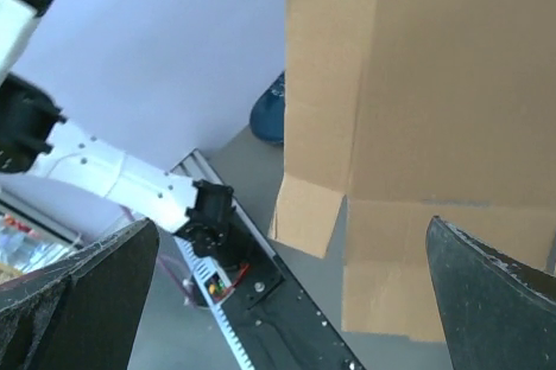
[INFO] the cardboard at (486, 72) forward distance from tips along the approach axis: 0.151 meters
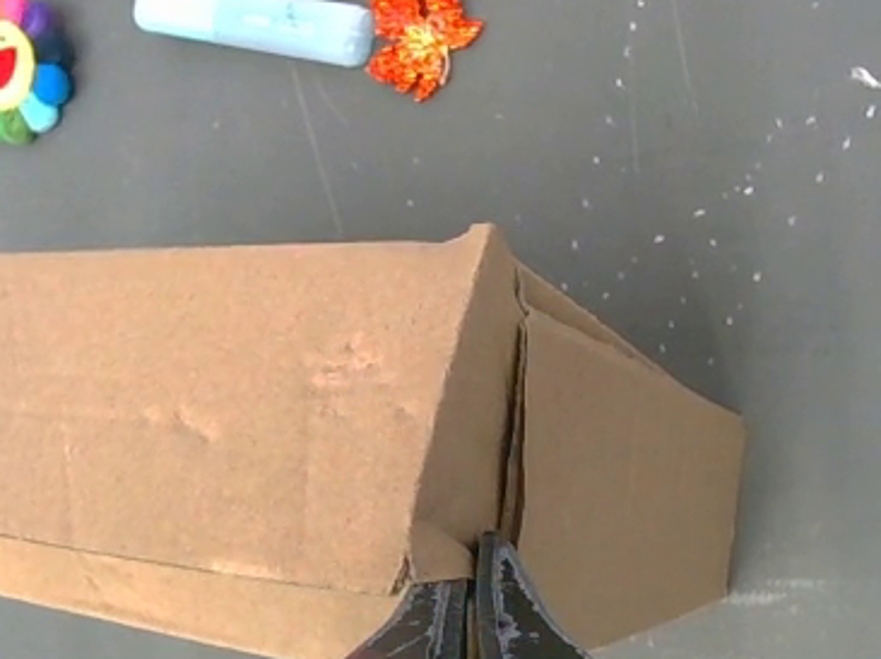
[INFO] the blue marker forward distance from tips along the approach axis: 0.297 meters
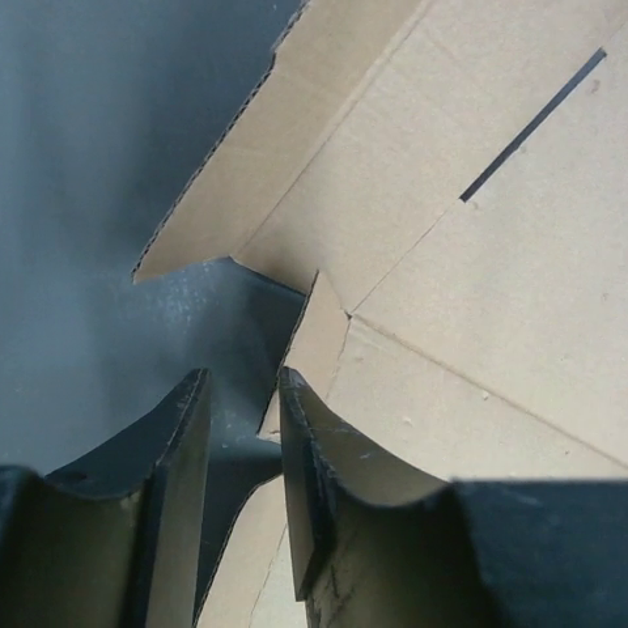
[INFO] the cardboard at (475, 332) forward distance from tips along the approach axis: 0.053 meters
